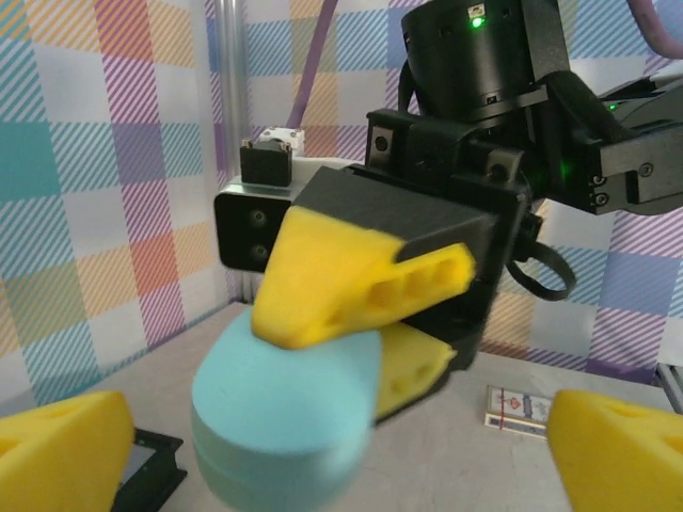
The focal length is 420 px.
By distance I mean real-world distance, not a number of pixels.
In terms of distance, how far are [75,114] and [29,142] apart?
0.233ft

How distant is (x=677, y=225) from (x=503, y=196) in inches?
23.92

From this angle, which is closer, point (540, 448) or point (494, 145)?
point (494, 145)

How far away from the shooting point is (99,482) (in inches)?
3.17

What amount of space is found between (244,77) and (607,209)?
72.7 cm

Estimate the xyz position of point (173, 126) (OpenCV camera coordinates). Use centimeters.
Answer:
(-26.7, -21.6, 68.8)

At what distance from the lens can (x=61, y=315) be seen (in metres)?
0.549

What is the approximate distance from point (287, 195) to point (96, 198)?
507 mm

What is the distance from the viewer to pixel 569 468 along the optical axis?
0.084 meters

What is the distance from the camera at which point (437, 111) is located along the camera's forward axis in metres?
0.200

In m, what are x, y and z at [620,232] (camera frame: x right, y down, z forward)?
(0.412, -0.037, 0.600)

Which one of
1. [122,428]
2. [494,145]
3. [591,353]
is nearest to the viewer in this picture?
[122,428]

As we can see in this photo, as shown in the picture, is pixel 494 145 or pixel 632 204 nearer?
pixel 494 145

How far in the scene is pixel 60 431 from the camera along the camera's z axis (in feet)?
0.228

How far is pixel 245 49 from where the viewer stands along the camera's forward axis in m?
0.770

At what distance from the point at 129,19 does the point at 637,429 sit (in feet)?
2.372

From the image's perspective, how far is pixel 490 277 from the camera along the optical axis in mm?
142

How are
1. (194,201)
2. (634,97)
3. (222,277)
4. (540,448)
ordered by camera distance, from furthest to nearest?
(222,277) > (194,201) > (540,448) > (634,97)

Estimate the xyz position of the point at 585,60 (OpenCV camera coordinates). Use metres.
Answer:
(0.341, -0.269, 0.566)

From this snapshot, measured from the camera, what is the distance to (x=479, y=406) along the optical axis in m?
0.523

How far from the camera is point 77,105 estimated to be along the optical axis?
1.764 ft

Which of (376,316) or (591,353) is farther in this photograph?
(591,353)

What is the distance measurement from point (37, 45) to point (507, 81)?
548mm
